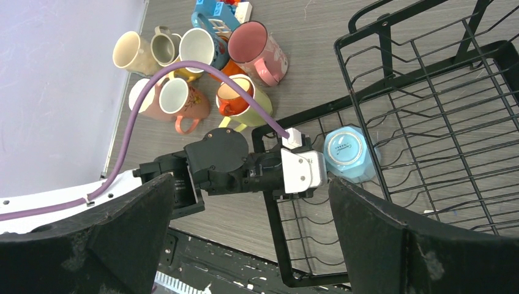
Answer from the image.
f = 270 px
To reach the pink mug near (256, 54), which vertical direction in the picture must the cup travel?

up

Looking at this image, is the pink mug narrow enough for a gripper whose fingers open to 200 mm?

yes

